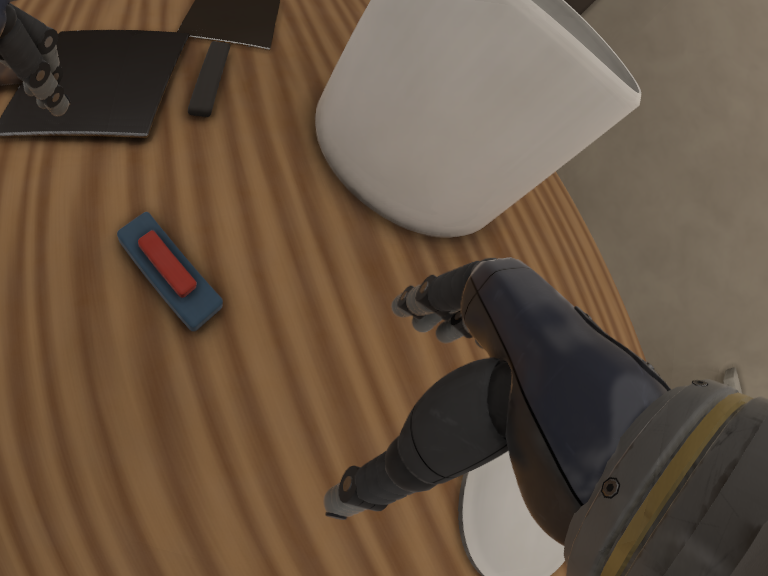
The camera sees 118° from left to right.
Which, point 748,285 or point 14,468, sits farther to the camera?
point 748,285

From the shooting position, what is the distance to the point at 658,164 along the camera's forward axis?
5.873ft

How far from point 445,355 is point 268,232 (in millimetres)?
272

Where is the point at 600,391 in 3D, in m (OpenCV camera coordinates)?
(0.045, 0.022, 0.067)

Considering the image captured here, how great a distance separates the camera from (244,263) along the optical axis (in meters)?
0.399

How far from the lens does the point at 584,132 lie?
0.349m

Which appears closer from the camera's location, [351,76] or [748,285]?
[351,76]

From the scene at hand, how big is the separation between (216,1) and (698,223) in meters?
2.508

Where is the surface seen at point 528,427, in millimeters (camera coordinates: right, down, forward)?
(32, 31, 75)

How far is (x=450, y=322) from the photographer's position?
0.221 meters

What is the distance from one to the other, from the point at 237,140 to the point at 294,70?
21.2cm

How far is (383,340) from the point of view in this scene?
444 millimetres

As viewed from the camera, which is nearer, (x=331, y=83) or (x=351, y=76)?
(x=351, y=76)

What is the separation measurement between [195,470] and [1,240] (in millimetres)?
342

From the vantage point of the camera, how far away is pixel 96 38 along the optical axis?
385 mm

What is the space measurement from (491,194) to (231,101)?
0.398m

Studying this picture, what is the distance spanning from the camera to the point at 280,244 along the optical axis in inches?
16.89

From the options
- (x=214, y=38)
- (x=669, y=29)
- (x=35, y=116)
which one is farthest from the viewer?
(x=669, y=29)

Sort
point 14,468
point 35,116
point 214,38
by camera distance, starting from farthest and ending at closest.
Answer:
point 214,38 > point 35,116 > point 14,468

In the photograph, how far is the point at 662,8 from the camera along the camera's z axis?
4.505 feet

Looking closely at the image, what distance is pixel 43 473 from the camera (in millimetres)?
215

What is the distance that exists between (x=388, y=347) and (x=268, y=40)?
58.1 cm

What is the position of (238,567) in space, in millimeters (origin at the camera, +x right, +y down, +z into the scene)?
(-141, 271, 271)
